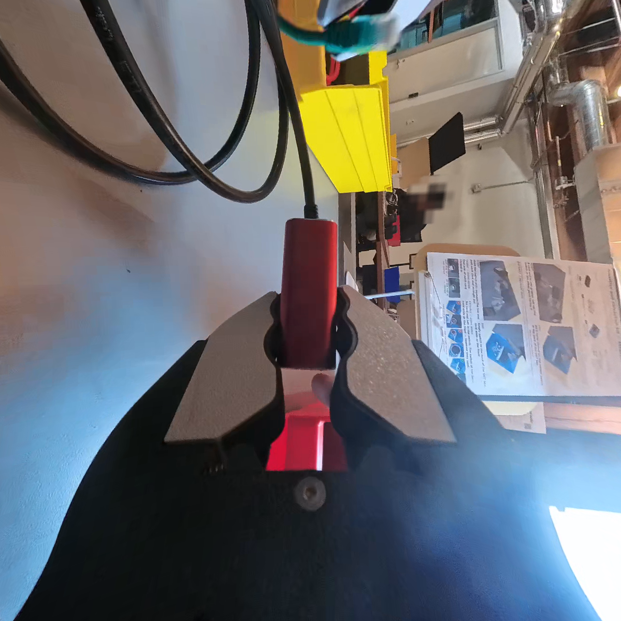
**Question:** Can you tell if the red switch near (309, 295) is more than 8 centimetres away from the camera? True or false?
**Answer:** True

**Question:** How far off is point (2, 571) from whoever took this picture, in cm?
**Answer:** 7.7 centimetres

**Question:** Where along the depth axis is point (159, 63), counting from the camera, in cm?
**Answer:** 13.5 centimetres

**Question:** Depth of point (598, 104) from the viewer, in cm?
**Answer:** 268.4 centimetres

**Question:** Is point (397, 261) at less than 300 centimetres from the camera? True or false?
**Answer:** False

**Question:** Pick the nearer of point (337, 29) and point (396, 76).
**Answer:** Point (337, 29)

